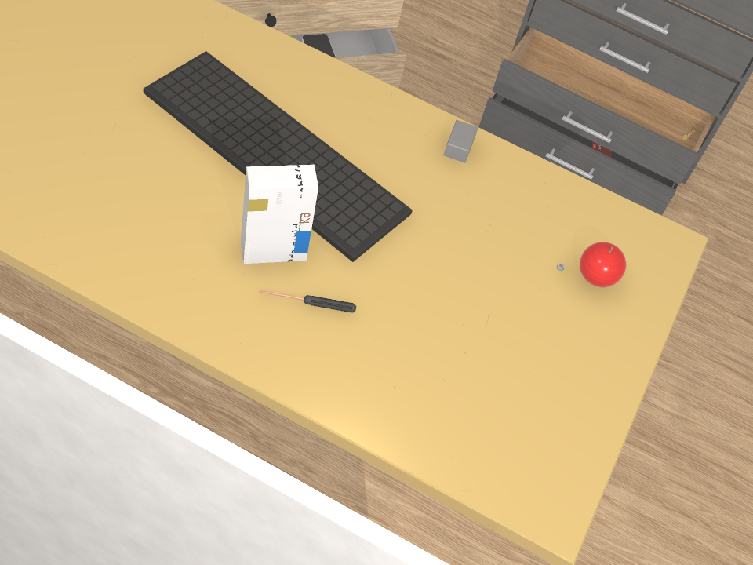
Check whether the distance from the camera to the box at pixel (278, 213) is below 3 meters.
Yes.
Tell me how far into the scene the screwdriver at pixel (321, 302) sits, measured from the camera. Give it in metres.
1.4
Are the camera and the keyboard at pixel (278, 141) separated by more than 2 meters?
No.
